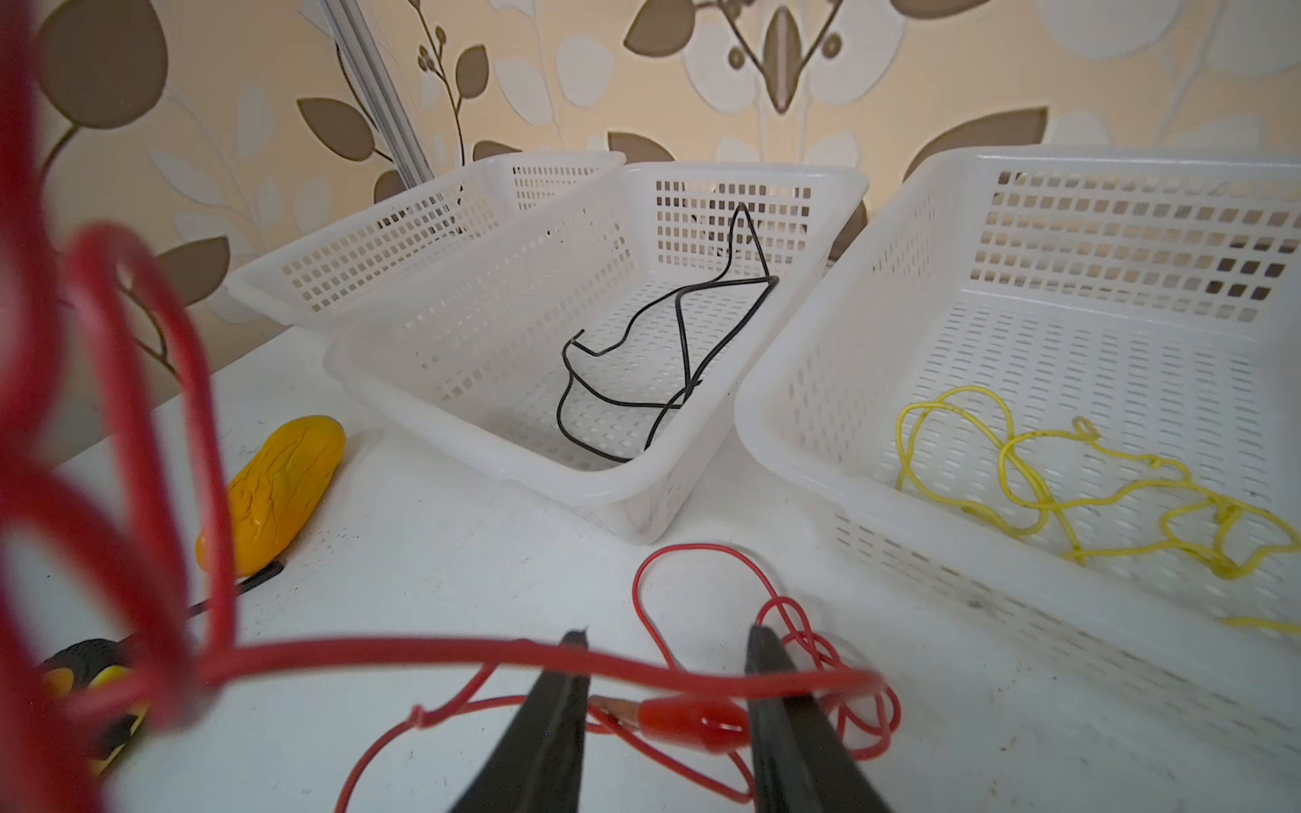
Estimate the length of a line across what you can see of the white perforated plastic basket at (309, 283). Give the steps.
Physical span ≈ 35.5 cm
Opposite edges: (258, 311), (596, 151)
Span in pixels = √((596 - 258)² + (311 - 151)²) = 374 px
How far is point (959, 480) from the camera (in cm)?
26.5
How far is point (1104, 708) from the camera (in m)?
0.185
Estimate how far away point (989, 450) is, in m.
0.277
